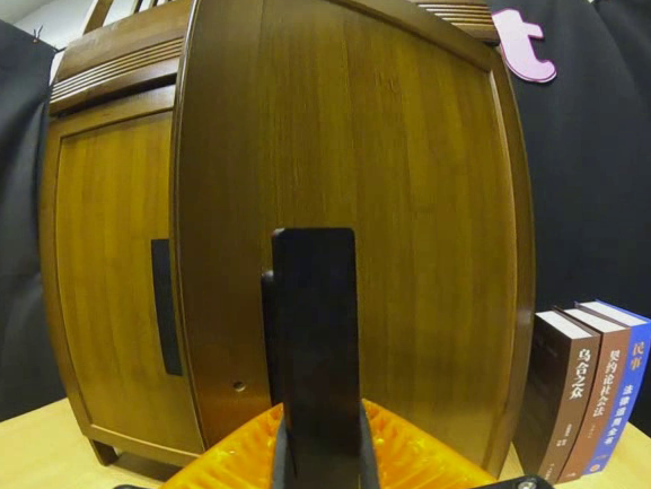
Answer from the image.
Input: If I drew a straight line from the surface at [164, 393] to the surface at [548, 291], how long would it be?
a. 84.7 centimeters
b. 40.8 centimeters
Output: a
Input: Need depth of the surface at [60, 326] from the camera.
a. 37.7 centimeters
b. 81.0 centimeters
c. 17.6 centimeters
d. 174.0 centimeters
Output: a
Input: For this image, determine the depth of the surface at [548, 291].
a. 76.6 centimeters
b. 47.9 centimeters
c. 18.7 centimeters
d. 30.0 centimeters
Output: a
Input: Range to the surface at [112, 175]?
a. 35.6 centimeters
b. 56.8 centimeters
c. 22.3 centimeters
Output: a
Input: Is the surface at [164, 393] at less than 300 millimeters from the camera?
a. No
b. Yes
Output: a
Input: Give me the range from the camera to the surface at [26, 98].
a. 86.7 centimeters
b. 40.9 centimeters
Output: a
